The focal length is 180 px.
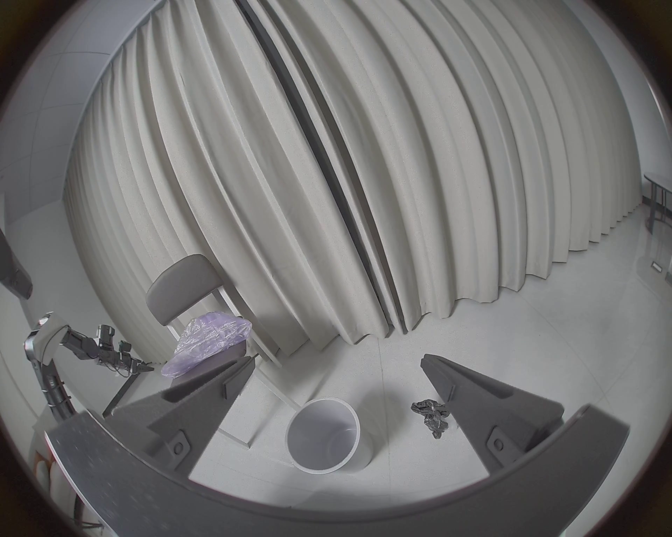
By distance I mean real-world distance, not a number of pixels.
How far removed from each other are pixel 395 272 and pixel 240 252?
732mm

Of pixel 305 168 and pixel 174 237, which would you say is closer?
pixel 305 168

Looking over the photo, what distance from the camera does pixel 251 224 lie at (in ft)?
2.38

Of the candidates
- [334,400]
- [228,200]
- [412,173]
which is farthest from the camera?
[228,200]

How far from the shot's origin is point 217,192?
2.449 ft

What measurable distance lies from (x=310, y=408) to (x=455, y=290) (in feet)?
2.68

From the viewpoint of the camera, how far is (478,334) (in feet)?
2.13

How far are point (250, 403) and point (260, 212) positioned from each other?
1.01 metres

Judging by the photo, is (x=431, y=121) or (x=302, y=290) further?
(x=302, y=290)

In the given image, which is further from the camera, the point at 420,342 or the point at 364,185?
the point at 420,342

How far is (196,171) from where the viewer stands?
2.179 feet

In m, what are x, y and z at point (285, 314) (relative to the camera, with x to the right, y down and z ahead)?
(-0.292, 0.263, 1.003)

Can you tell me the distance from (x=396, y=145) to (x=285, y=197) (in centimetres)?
45.1

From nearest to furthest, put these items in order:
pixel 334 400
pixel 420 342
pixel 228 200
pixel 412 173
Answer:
1. pixel 334 400
2. pixel 412 173
3. pixel 228 200
4. pixel 420 342

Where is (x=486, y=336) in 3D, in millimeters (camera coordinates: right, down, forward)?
(657, 294, 618)

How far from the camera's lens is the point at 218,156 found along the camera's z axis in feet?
1.97

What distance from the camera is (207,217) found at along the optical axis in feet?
2.39

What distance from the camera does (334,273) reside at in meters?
0.81

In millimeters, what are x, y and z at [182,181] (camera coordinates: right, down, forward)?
(-729, -414, 643)

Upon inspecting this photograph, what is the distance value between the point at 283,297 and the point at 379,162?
0.70 m

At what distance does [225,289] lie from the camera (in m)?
0.82

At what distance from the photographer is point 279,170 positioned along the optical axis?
2.071ft

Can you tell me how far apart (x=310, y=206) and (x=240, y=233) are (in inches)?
15.97
